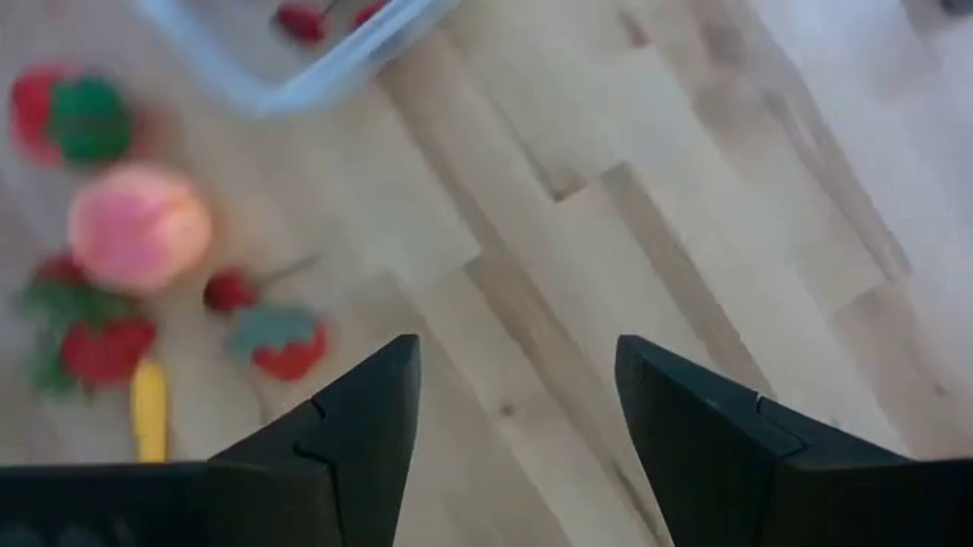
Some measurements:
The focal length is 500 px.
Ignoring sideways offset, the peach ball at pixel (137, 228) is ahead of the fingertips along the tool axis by ninety-eight millimetres.
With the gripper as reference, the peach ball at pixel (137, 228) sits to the left.
